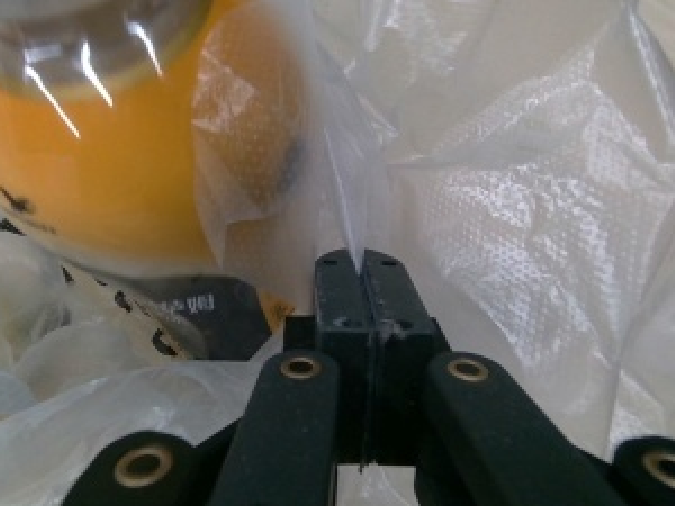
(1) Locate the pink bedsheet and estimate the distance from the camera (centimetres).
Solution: Pink bedsheet not visible
(2) What distance separates the orange bottle located at <100, 160> from the camera?
Solution: 6.9 centimeters
(3) For this image, determine the depth of the point at <547, 369>.
Solution: 17.6 centimeters
(4) How much farther from the viewer is the point at <595, 208> than the point at <370, 293>?
Solution: 10.7 centimeters
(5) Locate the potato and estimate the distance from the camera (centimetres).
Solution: Not in frame
